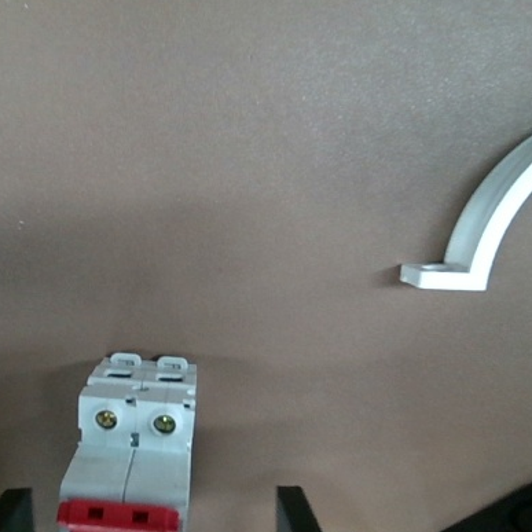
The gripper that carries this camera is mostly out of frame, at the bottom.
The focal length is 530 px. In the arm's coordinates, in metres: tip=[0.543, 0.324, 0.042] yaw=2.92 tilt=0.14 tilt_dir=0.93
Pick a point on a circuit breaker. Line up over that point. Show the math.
Circuit breaker: at (127, 498)
Where the gripper would land: (153, 506)
Error right in the image: about -0.005 m
Error up in the image: about 0.015 m
Image right, in the arm's axes = (cos(yaw), sin(yaw)) = (cos(2.92), sin(2.92)) = (-0.976, 0.220)
Image up, in the arm's axes = (-sin(yaw), cos(yaw)) = (-0.220, -0.976)
Move = error right * image right + error up * image up = -0.005 * (-0.976, 0.220) + 0.015 * (-0.220, -0.976) = (0.002, -0.016) m
Target = tip + move = (0.543, 0.324) + (0.002, -0.016) = (0.545, 0.308) m
Length of the move = sqrt(0.002^2 + (-0.016)^2) = 0.016 m
Lined up before the move (within 0.02 m)? 0.016 < 0.02, so yes
